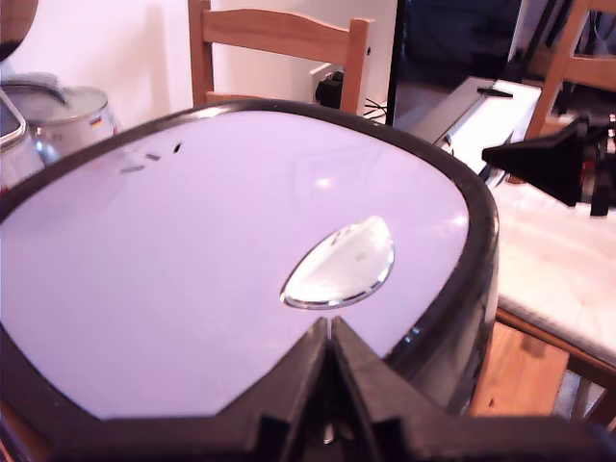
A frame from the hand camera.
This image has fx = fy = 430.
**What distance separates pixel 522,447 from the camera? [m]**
Somewhere near 0.052 m.

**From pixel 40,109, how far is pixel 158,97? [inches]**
Around 15.8 in, point to point.

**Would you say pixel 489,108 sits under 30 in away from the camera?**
no

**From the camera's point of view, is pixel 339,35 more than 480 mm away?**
yes

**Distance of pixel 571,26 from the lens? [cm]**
Pixel 571,26 sits about 88.2 cm away.

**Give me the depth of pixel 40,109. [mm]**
491 mm.

